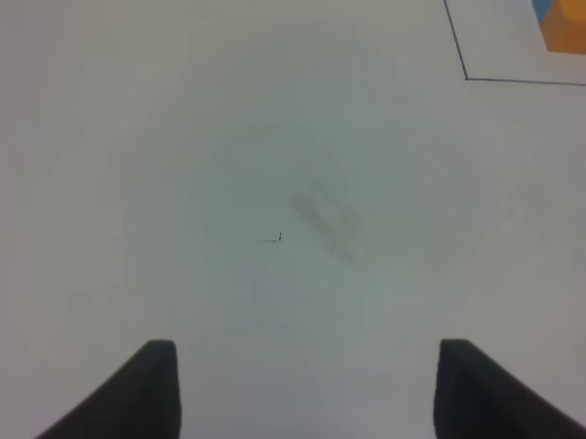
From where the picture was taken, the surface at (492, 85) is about 50 centimeters away.
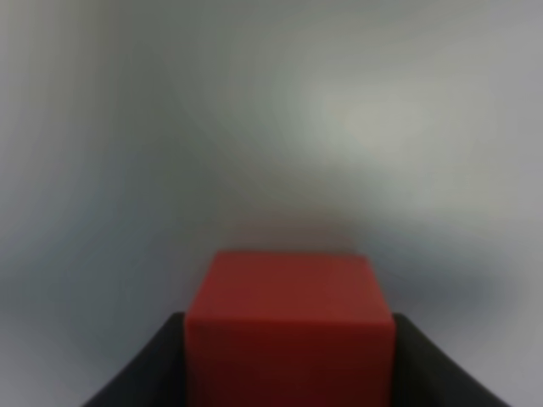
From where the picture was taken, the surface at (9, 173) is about 13 centimeters away.
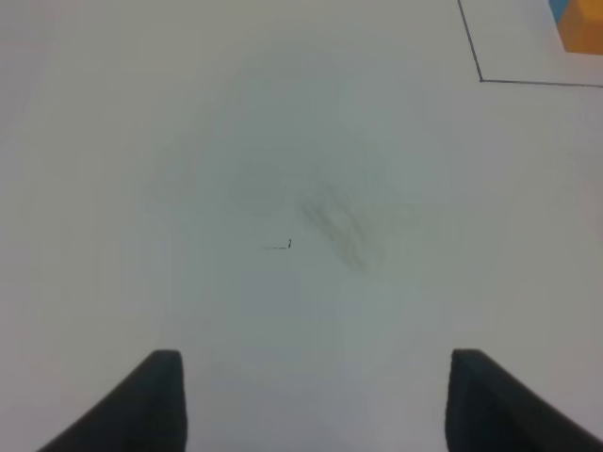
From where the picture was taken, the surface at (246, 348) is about 35 centimeters away.
